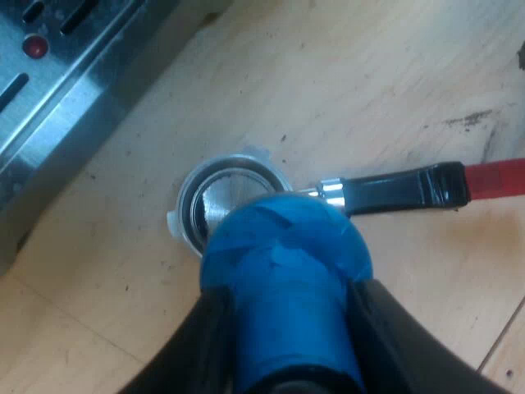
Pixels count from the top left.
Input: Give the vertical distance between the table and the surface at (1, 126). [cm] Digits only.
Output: 5.6
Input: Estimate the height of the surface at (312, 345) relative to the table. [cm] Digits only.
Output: 19.5
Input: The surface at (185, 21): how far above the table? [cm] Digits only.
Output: 3.5
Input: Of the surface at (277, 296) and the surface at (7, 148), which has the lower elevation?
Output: surface at (7, 148)
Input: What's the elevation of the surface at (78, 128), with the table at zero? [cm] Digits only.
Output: 4.6
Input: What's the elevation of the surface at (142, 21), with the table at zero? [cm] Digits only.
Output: 5.4
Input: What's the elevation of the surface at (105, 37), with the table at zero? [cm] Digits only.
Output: 5.5
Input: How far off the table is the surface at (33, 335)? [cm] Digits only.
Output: 0.0
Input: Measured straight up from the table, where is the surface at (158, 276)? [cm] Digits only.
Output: 0.0
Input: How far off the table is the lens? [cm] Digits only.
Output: 28.2
